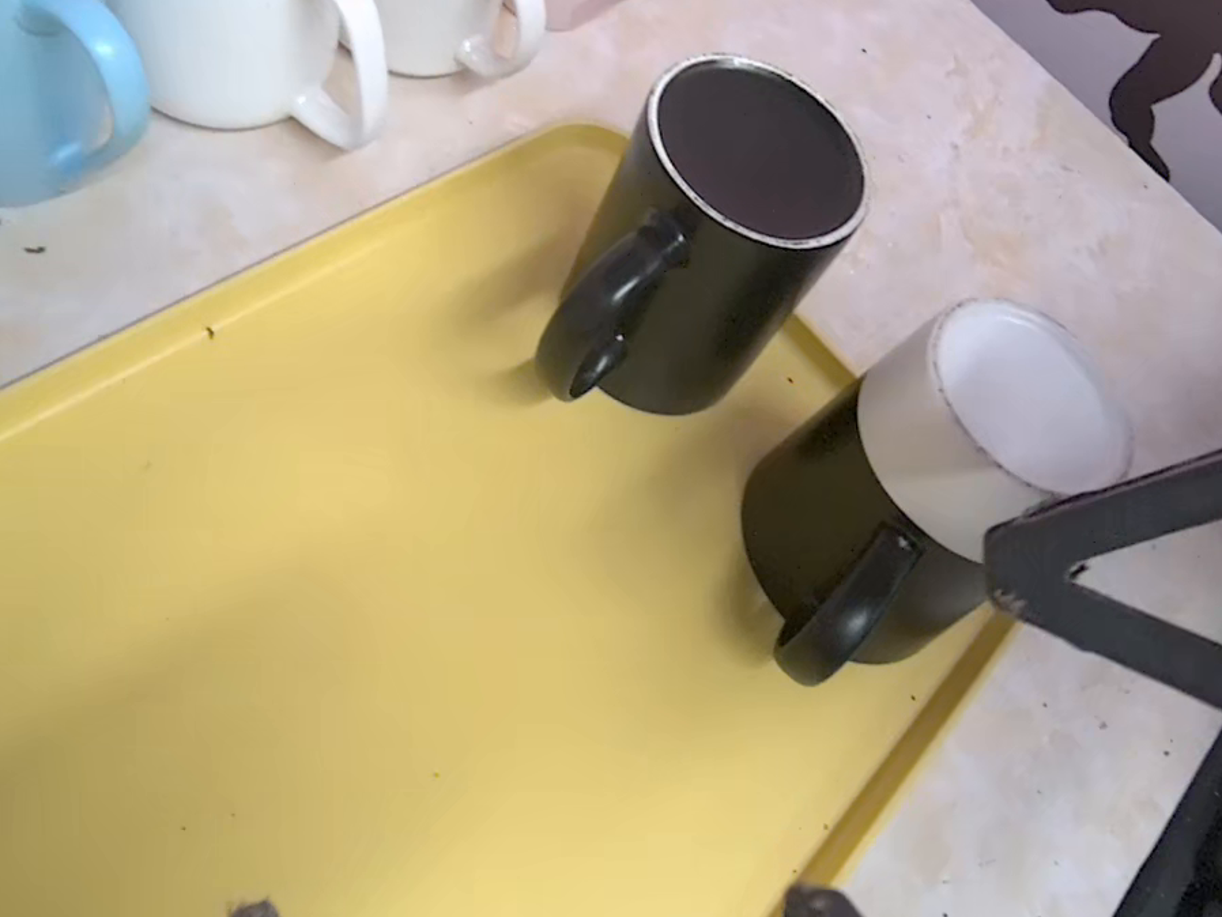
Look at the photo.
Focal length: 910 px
### which way does the black mug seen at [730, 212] need to move to get to the yellow tray seen at [304, 621]? left or right?
left

### Hey, quick question: would the black mug be narrow enough for the gripper if the fingers open to 40 millimeters? Reply YES or NO.
NO

### For the black mug to reach the yellow tray seen at [304, 621], which vertical direction in the image does it need to move?
down

